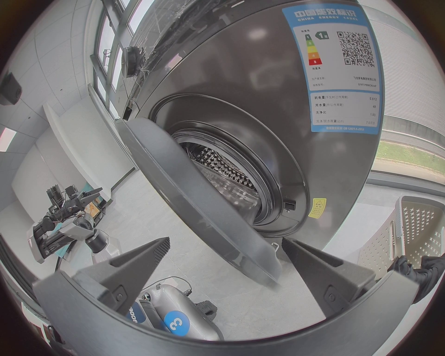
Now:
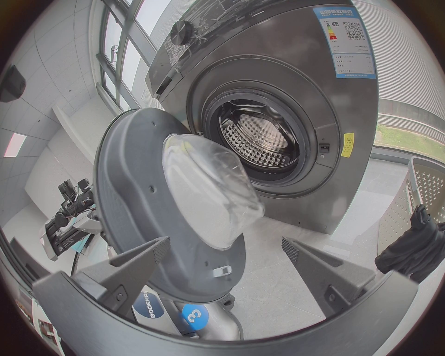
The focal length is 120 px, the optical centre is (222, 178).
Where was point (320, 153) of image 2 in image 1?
[285, 208]
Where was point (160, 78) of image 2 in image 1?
[123, 106]
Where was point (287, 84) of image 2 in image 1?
[243, 133]
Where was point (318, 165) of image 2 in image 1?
[283, 217]
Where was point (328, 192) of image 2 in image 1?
[297, 239]
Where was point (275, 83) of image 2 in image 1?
[228, 130]
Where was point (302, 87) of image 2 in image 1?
[261, 140]
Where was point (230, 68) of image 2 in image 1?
[178, 108]
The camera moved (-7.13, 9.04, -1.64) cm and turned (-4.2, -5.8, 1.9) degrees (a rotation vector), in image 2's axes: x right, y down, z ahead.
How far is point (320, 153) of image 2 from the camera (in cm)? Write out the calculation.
In image 1: (285, 208)
Lens distortion: too large to triangulate
Depth by eye ≈ 21.2 cm
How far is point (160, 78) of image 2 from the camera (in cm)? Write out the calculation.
In image 1: (123, 106)
Lens distortion: too large to triangulate
Depth by eye ≈ 26.9 cm
